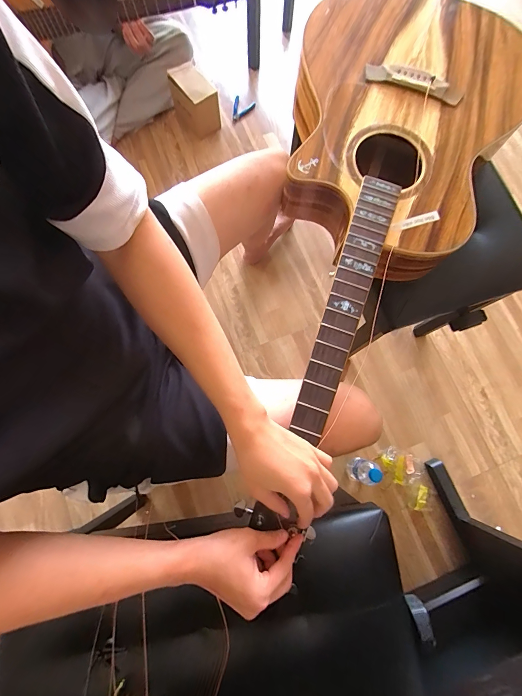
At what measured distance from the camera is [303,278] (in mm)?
1083

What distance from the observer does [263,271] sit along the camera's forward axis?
3.550ft

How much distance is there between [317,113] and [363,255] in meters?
0.274

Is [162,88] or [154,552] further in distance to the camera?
[162,88]

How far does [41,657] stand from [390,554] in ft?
1.590

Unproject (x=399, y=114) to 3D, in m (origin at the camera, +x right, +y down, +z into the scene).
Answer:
(0.222, -0.374, 0.509)

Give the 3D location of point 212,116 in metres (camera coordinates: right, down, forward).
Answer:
(-0.168, -0.797, 1.092)

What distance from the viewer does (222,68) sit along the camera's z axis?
51.25 inches

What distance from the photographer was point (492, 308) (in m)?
0.989

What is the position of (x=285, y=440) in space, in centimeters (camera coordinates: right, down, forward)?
(2.8, 10.7, 36.9)

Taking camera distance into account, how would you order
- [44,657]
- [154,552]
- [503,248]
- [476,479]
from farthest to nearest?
[476,479] > [503,248] > [44,657] > [154,552]

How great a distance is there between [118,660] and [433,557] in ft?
2.672

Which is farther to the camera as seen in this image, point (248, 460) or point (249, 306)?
point (249, 306)

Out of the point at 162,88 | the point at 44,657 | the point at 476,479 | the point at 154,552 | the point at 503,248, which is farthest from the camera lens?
the point at 162,88

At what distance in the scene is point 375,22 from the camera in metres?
0.570

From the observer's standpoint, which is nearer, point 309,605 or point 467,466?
point 309,605

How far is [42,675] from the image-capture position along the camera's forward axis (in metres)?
0.406

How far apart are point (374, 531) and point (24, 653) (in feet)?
1.614

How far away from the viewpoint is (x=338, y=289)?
1.499ft

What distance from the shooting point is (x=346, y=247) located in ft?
1.513

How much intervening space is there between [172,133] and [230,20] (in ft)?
1.450

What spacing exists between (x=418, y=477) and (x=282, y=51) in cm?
164.5

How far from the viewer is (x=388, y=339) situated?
1.017 m
